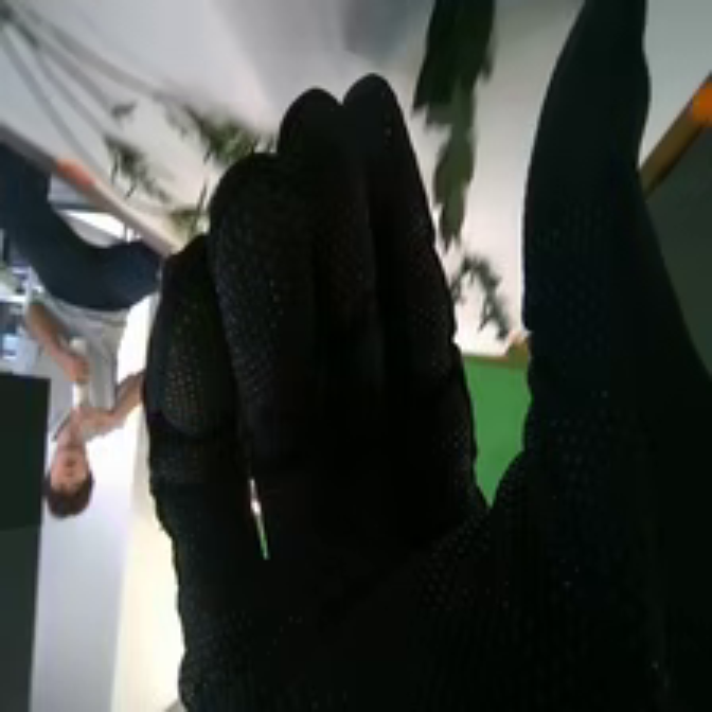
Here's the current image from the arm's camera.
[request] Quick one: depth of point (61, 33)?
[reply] About 13.5 cm
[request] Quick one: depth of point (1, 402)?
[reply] About 61.6 cm
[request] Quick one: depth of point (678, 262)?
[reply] About 19.0 cm
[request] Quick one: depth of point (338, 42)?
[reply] About 11.6 cm
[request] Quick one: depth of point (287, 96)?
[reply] About 13.8 cm
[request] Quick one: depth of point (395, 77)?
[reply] About 12.4 cm
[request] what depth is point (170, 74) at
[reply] About 14.0 cm
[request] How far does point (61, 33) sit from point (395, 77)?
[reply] About 12.6 cm
